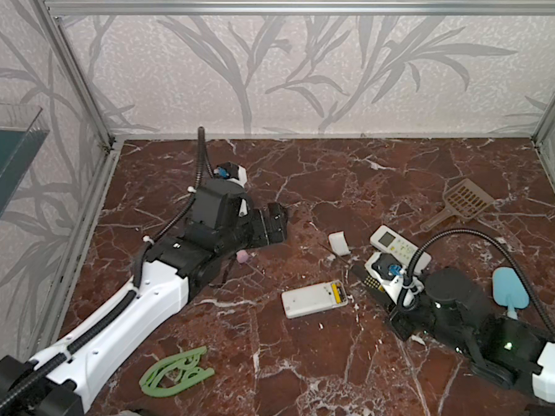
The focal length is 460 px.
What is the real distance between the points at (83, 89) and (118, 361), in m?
0.827
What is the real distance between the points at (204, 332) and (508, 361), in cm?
57.2
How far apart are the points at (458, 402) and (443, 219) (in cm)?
39.4
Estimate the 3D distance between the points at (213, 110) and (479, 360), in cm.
89.5
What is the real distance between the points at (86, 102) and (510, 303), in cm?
109.0
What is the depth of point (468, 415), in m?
0.808
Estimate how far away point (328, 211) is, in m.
1.098
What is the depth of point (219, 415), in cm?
81.2
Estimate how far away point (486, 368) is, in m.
0.574
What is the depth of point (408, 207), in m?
1.109
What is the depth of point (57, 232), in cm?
105.4
